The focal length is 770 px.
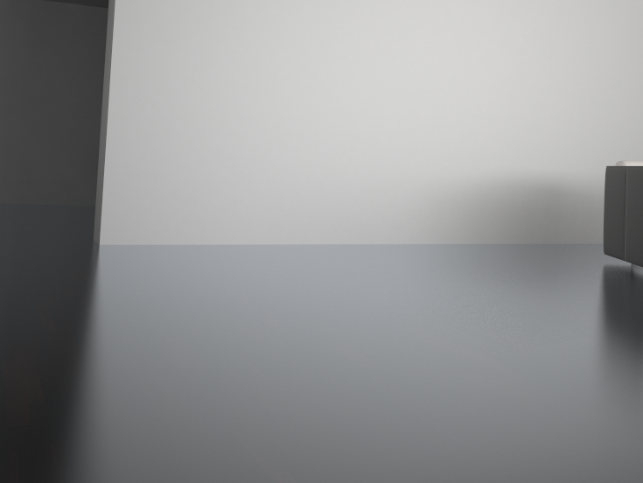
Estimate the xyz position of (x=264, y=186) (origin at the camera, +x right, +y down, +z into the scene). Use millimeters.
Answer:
(-401, -387, 5464)

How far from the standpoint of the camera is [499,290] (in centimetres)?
385

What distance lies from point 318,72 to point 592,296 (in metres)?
2.67

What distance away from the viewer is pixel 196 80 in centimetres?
519

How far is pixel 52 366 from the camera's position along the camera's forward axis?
219 centimetres

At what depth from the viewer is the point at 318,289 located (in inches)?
144

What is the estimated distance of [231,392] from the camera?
2011 mm

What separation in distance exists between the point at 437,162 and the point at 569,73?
1.54m

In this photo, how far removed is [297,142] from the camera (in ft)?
18.1

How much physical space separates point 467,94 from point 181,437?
15.9ft

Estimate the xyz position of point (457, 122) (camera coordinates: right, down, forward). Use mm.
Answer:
(1086, -936, 6027)

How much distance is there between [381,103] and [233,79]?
1171 mm

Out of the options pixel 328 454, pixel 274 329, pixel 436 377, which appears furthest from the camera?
pixel 274 329

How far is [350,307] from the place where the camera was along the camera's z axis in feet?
10.6

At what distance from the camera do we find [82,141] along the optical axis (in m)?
8.77

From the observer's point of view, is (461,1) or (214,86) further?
(461,1)

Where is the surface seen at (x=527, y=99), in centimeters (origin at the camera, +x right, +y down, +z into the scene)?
(172, -118, 627)

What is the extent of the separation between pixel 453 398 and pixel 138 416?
0.77 metres

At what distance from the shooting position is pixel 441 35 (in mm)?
5886

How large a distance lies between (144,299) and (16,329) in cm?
67

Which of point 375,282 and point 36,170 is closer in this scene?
point 375,282

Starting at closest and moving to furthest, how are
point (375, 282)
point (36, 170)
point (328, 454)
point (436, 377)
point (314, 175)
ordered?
point (328, 454), point (436, 377), point (375, 282), point (314, 175), point (36, 170)

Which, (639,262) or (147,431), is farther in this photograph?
(639,262)
